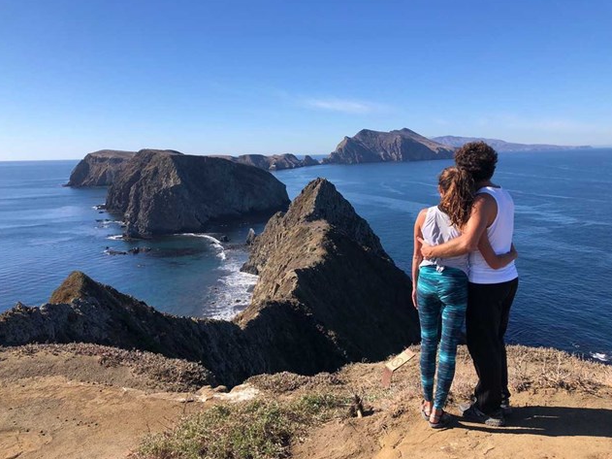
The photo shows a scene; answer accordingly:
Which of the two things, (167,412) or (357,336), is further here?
(357,336)

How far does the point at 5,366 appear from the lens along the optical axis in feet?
44.3

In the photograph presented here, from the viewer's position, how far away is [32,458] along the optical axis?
8239mm

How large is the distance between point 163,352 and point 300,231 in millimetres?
29009

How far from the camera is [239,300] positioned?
52.0 metres

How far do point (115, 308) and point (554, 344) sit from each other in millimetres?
34213

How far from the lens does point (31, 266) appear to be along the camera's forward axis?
6742cm

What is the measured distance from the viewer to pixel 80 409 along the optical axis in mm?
10301

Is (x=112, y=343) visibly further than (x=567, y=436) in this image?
Yes

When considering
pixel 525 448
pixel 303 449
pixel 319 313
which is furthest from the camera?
pixel 319 313

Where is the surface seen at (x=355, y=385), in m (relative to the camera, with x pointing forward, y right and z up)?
(11.67, 1.33, -4.20)

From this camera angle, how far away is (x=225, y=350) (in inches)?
850

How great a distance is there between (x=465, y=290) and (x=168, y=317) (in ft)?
62.3

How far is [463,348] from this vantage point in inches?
591

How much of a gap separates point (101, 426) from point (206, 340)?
12163 millimetres

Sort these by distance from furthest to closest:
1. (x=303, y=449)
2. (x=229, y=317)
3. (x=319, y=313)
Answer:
(x=229, y=317)
(x=319, y=313)
(x=303, y=449)

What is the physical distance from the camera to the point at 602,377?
7868mm

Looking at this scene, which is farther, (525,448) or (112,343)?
(112,343)

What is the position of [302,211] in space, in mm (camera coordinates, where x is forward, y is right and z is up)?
(58637, -524, 2455)

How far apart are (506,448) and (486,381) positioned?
2.69 ft

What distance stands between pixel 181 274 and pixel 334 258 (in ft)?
111

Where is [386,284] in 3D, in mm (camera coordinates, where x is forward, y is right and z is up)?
(40984, 7577, -5222)

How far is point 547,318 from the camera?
41111 mm
